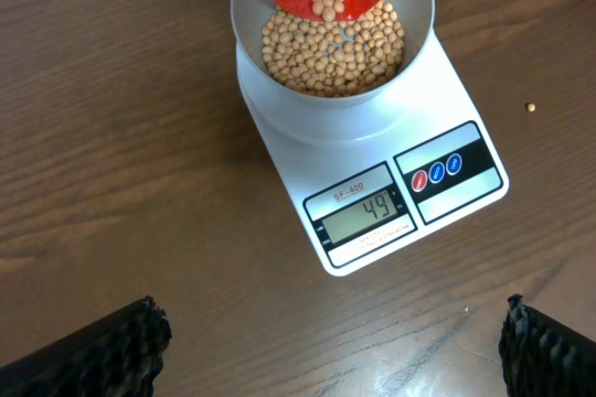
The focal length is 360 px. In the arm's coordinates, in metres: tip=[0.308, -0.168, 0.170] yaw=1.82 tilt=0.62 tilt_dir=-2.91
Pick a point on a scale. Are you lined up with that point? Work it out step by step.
Scale: pixel (301, 165)
Spot straight below the gripper: (333, 281)
Error right in the picture ≈ -0.023 m
Error up in the picture ≈ 0.082 m
Picture right, in the arm's axes = (cos(yaw), sin(yaw)) = (cos(1.82), sin(1.82)) = (-0.247, 0.969)
Picture up, in the arm's axes = (-sin(yaw), cos(yaw)) = (-0.969, -0.247)
Move = error right × picture right + error up × picture up = -0.023 × (-0.247, 0.969) + 0.082 × (-0.969, -0.247) = (-0.074, -0.043) m
Target = tip + move = (0.308, -0.168) + (-0.074, -0.043) = (0.234, -0.211) m
Length of the move = √((-0.074)² + (-0.043)²) = 0.086 m
Lined up (within 0.02 m)? 0.086 ≥ 0.02, so no
